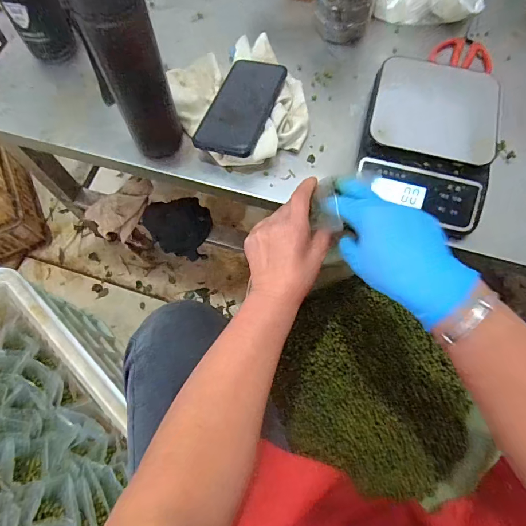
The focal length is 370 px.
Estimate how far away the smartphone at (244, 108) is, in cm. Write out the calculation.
Opposite edges: (267, 63), (219, 154)
Real size across the view ≈ 13.4 cm
Size in pixels = √((267 - 219)² + (154 - 63)²) = 103 px
Depth = focal length × real size / size in pixels = 370 × 13.4 / 103 = 48.1 cm
